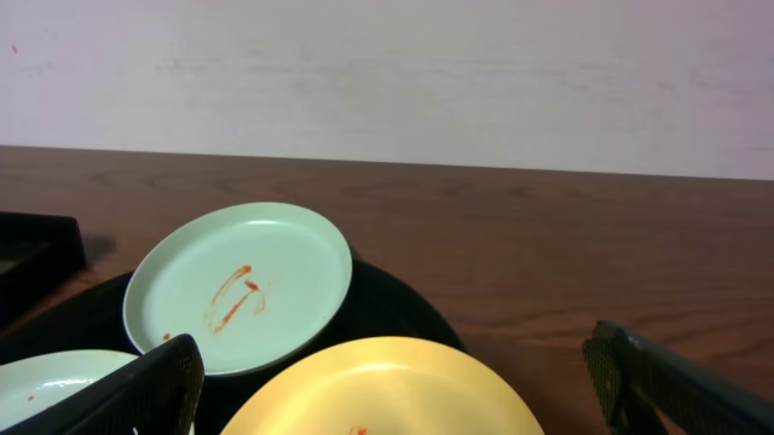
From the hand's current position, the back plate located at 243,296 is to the left.
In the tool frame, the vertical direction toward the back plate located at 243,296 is down.
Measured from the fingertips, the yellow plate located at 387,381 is 17.9 centimetres away.
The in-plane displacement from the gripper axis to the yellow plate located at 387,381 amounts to 0.2 centimetres right and 13.5 centimetres down.
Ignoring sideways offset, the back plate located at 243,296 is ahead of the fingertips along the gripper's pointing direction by 19.9 centimetres.
